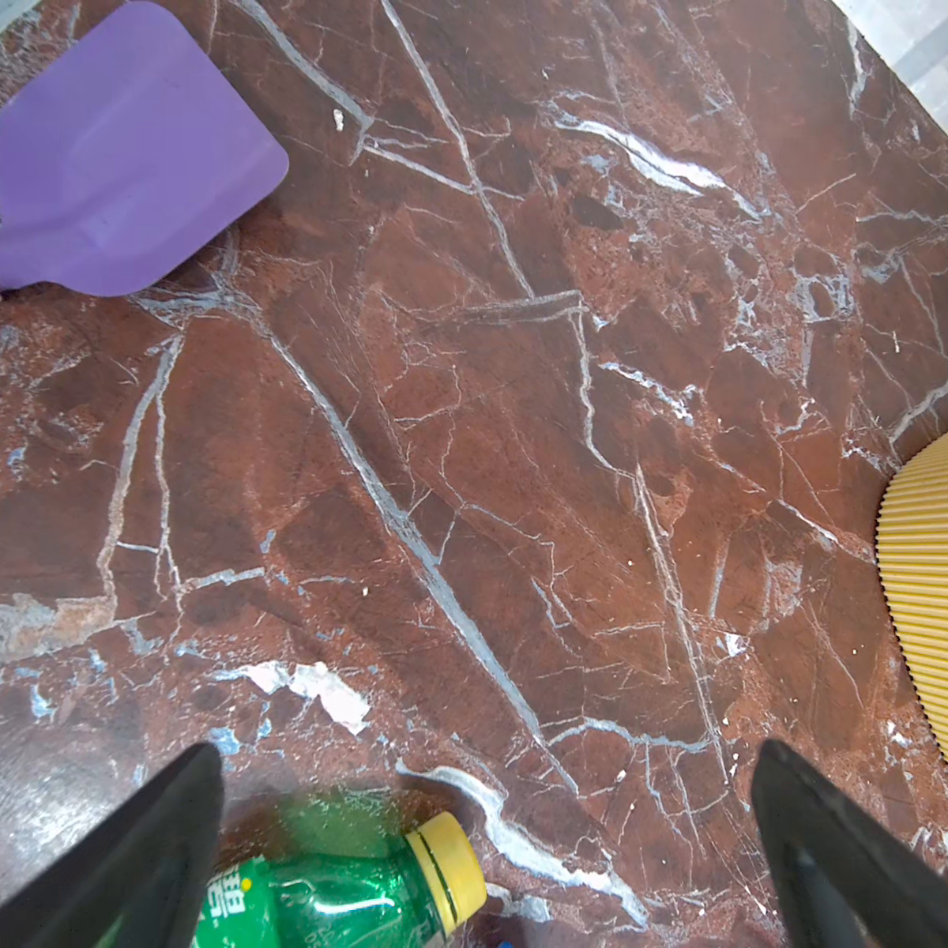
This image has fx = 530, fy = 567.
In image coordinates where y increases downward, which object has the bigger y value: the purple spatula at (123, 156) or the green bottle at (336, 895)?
the green bottle

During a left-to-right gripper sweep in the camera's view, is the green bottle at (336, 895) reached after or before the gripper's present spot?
before

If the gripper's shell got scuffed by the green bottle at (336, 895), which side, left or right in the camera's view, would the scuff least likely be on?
right

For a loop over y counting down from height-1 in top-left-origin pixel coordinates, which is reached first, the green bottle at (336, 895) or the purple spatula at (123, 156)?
the green bottle

